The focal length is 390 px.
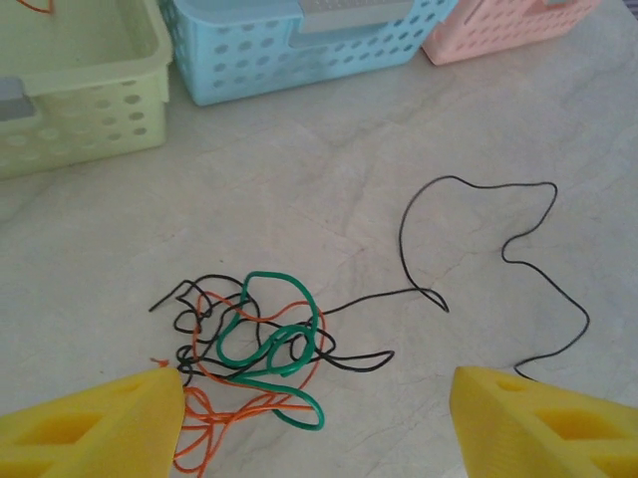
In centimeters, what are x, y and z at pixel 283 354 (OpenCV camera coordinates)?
(-1.8, 6.7, 23.1)

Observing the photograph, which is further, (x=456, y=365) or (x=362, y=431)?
(x=456, y=365)

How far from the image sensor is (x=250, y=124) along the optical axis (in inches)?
11.00

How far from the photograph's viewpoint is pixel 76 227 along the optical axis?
0.226 metres

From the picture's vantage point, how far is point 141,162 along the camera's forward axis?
0.249 meters

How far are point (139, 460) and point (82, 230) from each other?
19.1 centimetres

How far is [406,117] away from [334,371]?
0.209 m

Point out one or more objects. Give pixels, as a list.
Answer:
- green cord (261, 350)
- black cord (504, 247)
- orange-red cord (213, 417)

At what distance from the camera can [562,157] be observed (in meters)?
0.352

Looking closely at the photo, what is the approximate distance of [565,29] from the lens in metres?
0.397

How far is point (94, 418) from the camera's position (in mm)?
69

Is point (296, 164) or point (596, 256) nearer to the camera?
point (296, 164)

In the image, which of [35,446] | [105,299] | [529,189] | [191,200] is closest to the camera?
[35,446]

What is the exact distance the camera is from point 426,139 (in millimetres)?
317

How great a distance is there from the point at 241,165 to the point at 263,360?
129 millimetres

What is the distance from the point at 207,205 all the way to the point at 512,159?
0.258m

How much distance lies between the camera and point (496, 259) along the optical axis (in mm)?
295

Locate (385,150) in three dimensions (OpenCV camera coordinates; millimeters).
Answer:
(56, -69, 302)
